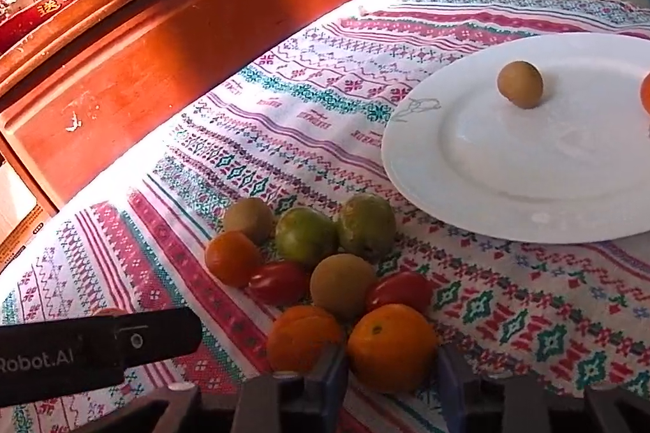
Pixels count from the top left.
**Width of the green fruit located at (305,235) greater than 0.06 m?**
No.

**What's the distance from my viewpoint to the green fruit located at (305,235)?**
0.21 m.

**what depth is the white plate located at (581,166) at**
0.21 m.

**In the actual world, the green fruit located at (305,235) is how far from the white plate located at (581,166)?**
0.13 m.

